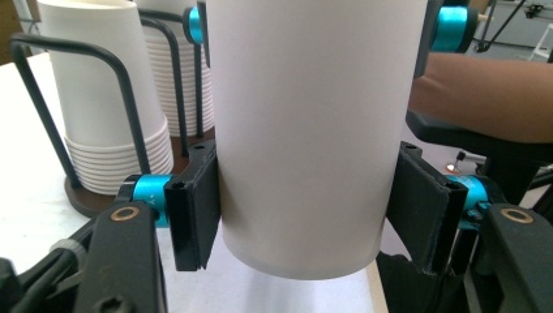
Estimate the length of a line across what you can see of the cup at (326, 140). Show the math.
Physical size ≈ 5.4 cm
Endpoints: (215, 140), (399, 140)
Size in pixels = 399 − 215 = 184 px
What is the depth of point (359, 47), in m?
0.065
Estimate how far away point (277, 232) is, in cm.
8.3
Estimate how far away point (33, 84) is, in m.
0.173
